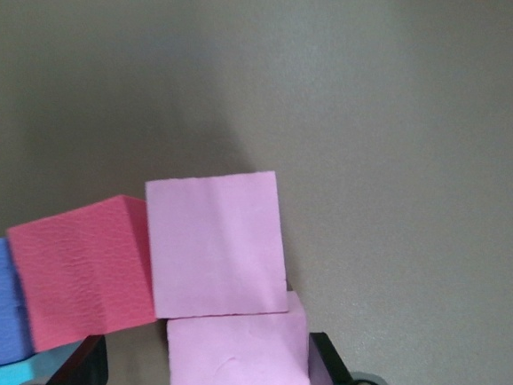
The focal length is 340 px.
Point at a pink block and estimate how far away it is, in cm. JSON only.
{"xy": [82, 259], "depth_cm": 15.6}
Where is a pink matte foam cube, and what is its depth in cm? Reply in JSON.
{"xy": [240, 365], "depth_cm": 14.7}
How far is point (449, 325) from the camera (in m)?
0.200
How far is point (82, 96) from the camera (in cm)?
22.4
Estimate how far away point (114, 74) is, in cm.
22.3
